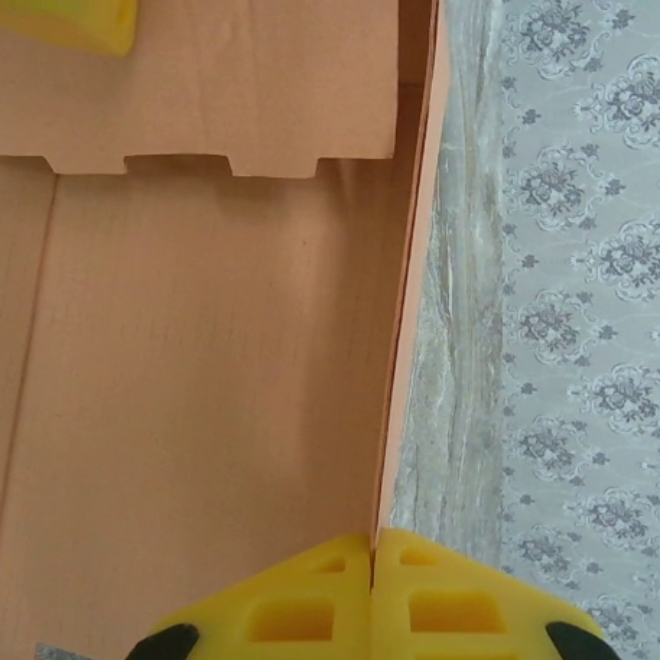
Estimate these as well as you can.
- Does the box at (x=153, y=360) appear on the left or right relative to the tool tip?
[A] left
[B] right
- [A]
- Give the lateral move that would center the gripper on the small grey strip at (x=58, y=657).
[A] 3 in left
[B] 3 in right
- [A]
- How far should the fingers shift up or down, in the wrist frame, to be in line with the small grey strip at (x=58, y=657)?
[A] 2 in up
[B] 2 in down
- [B]
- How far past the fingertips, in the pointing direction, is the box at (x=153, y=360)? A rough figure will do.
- 2 in
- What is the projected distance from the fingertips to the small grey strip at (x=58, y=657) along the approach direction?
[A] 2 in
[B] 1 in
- [B]
